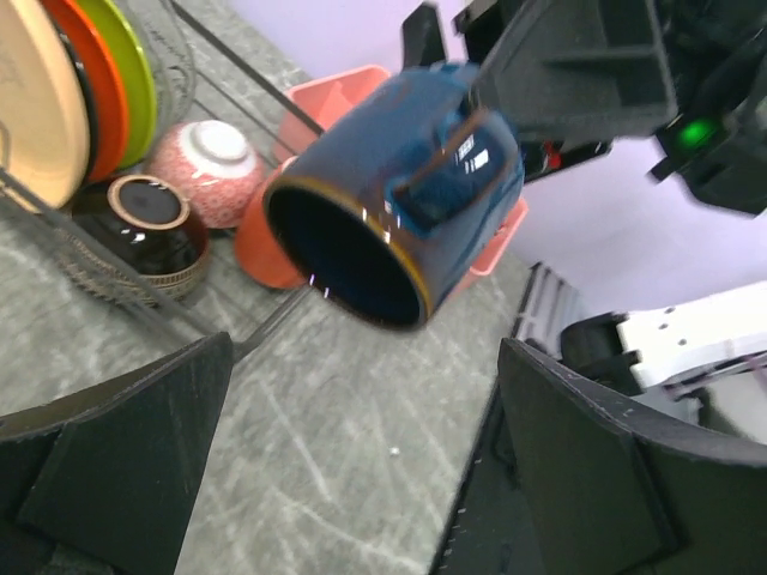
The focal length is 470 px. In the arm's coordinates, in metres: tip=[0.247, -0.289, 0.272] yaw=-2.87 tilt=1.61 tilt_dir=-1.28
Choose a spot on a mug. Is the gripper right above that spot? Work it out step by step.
Mug: pixel (385, 212)
Going straight down, the gripper lands at: (363, 346)
Gap right in the picture ~ -0.019 m (measured in the arm's xy plane; from this camera angle, the point appears right of the landing spot)
Gap up in the picture ~ 0.007 m
Picture right, in the arm's axes = (cos(yaw), sin(yaw)) = (cos(-2.87), sin(-2.87)) = (-0.963, -0.268)
Picture up, in the arm's axes = (-sin(yaw), cos(yaw)) = (0.268, -0.963)
Move = gap right * picture right + gap up * picture up = -0.019 * (-0.963, -0.268) + 0.007 * (0.268, -0.963) = (0.020, -0.002) m
New position = tip + move = (0.247, -0.289) + (0.020, -0.002) = (0.267, -0.291) m
Length of the move = sqrt(0.020**2 + (-0.002)**2) = 0.02010 m
Lined up (within 0.02 m)? 0.02010 >= 0.02, so no
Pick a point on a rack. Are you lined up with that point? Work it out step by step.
Rack: pixel (230, 304)
Going straight down, the gripper lands at: (363, 346)
Gap right in the picture ~ -0.014 m
Gap up in the picture ~ 0.190 m
Picture right, in the arm's axes = (cos(yaw), sin(yaw)) = (cos(-2.87), sin(-2.87)) = (-0.963, -0.268)
Picture up, in the arm's axes = (-sin(yaw), cos(yaw)) = (0.268, -0.963)
Move = gap right * picture right + gap up * picture up = -0.014 * (-0.963, -0.268) + 0.190 * (0.268, -0.963) = (0.064, -0.179) m
New position = tip + move = (0.247, -0.289) + (0.064, -0.179) = (0.311, -0.468) m
Length of the move = sqrt(0.064**2 + (-0.179)**2) = 0.190 m
Lined up (within 0.02 m)? 0.190 >= 0.02, so no
